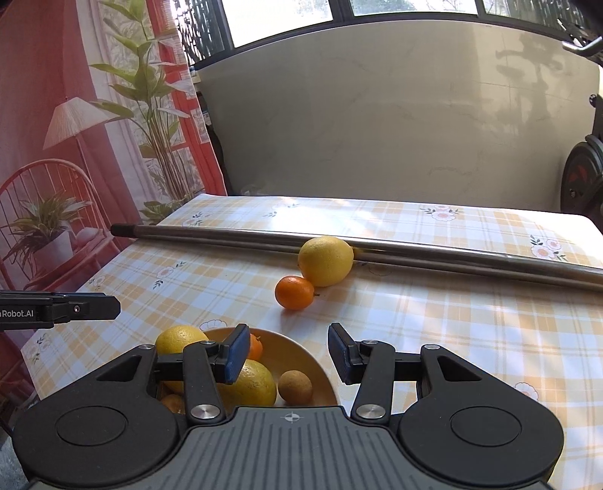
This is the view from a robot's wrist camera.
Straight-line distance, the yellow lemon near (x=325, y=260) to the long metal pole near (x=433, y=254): 0.123 m.
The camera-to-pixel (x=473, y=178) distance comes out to 1.135 m.
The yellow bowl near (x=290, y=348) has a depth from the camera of 0.230 m.
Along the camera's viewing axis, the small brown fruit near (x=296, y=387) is 0.196 m out.
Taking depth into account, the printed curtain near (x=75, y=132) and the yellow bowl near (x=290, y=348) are 0.907 m apart.
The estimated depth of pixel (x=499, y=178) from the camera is 1.057 m.
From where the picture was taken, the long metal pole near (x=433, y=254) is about 0.286 m away.
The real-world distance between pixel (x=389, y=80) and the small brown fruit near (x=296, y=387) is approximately 1.370 m.
